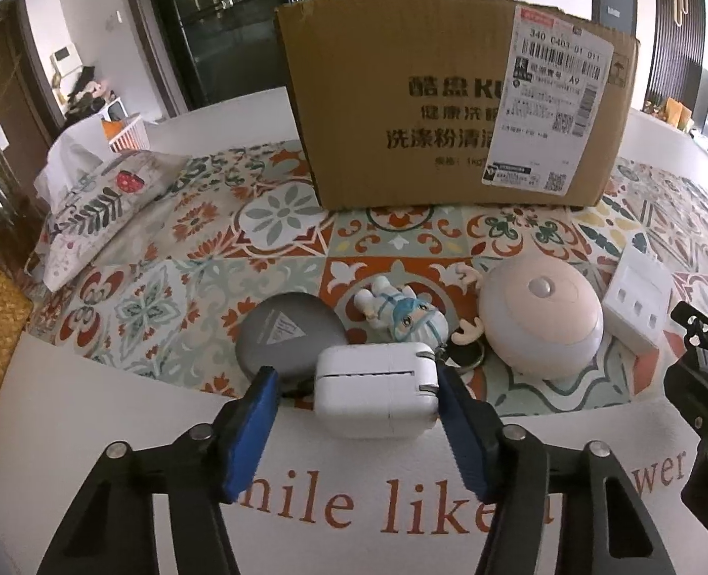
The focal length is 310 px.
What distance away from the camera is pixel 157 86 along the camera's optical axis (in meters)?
1.200

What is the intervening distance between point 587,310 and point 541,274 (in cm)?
3.1

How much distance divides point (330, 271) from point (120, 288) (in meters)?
0.199

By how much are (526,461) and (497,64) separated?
18.6cm

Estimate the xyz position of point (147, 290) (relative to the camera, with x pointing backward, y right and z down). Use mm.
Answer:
(-215, -170, 2)

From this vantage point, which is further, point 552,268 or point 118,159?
point 118,159

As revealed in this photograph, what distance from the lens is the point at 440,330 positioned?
137mm

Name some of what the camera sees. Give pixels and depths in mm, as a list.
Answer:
- patterned tile-print tablecloth [284, 213]: 244 mm
- white square plastic charger [374, 395]: 101 mm
- brown cardboard box [410, 100]: 154 mm

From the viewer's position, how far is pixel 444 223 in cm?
21.1

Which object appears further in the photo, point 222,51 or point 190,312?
point 222,51

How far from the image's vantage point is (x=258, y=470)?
127 millimetres

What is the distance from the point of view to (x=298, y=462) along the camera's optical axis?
0.420 feet

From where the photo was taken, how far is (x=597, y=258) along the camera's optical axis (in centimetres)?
17.4

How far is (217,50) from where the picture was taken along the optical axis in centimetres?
116.4

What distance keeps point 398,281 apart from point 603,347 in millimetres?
134

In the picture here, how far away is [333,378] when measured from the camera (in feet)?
0.348

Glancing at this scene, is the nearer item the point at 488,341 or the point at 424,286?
the point at 488,341

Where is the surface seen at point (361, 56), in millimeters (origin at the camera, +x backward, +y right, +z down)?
(-133, 4, -123)
